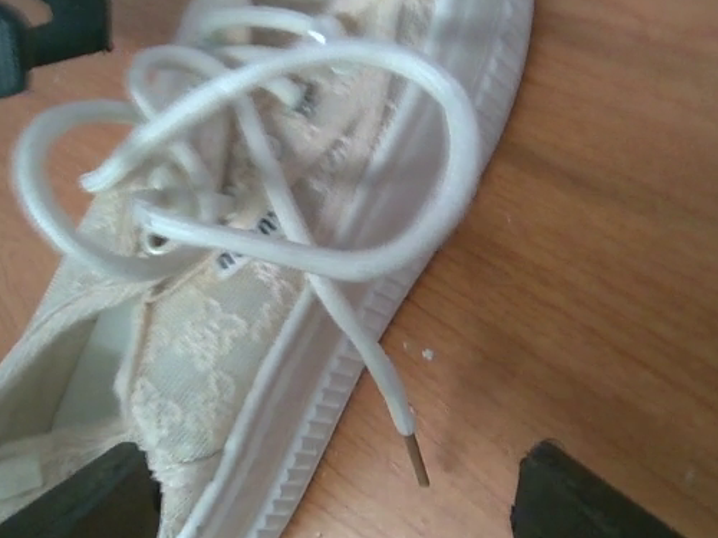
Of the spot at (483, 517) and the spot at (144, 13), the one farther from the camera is the spot at (144, 13).
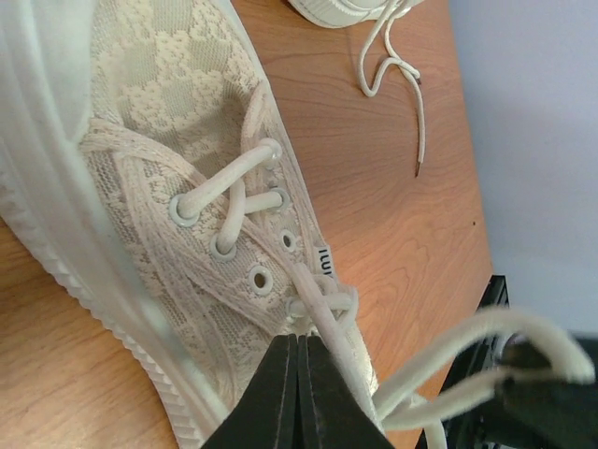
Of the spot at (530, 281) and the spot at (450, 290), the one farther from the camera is the spot at (530, 281).
